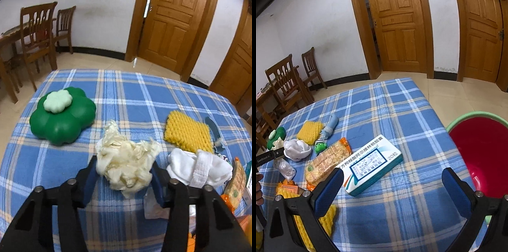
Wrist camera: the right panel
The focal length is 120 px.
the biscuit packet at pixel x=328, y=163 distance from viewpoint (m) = 0.166
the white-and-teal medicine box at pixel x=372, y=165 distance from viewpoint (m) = 0.149
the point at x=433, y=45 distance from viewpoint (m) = 1.177
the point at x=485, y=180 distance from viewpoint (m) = 0.265
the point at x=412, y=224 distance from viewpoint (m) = 0.099
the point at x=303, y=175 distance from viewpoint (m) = 0.181
